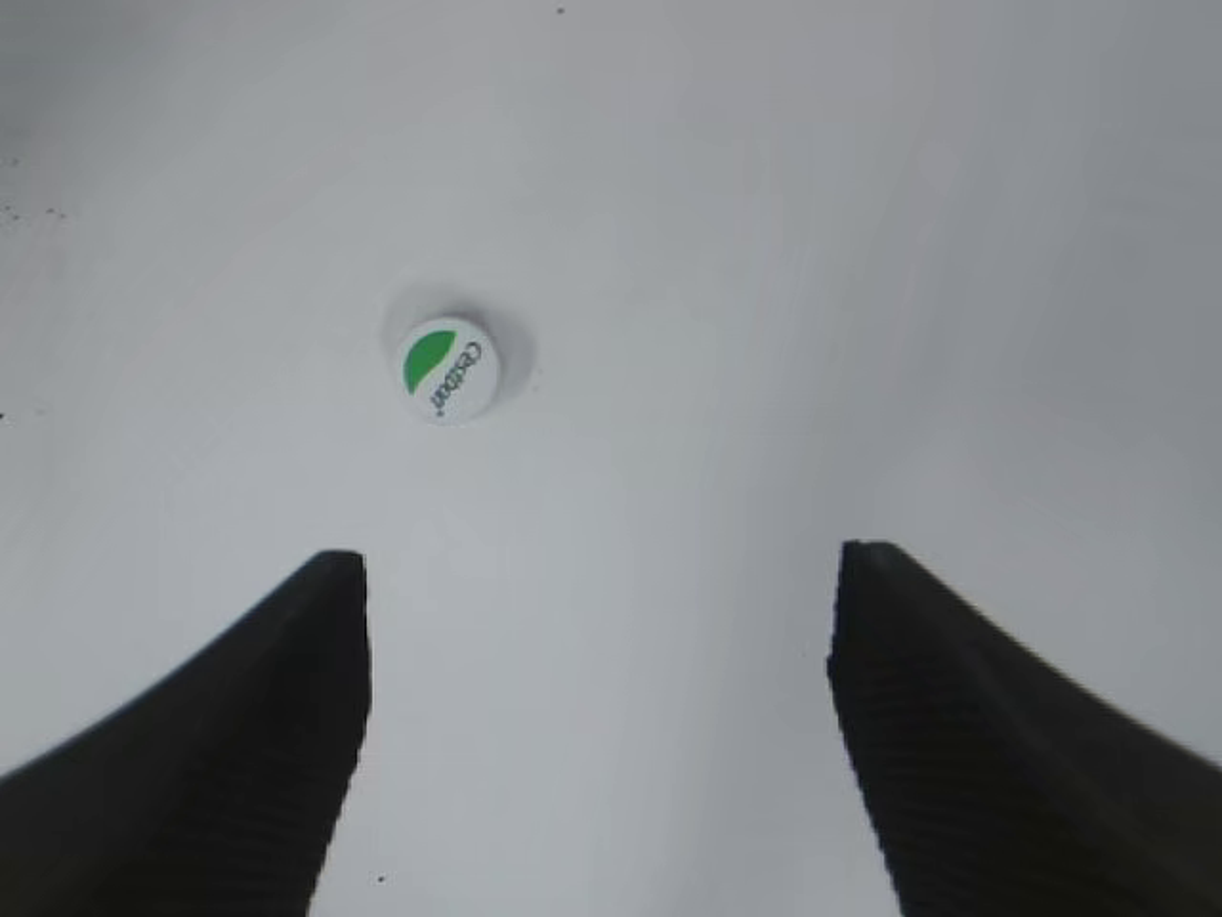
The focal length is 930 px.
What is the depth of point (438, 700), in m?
0.286
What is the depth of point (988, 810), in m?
0.080
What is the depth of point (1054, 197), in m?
0.274
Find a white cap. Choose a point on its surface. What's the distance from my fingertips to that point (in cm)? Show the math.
Where the fingertips would meet: pixel (606, 620), depth: about 12.1 cm
White cap: pixel (447, 358), depth: about 26.1 cm
Forward = object depth - fingertip depth = 26.1 - 12.1 = 14.0 cm
Right of the fingertips: about -4.6 cm
Down from the fingertips: about -4.4 cm
Straight-line distance = sqrt(forward^2 + right^2 + down^2) = sqrt(14.0^2 + (-4.6)^2 + (-4.4)^2) = 15.4 cm
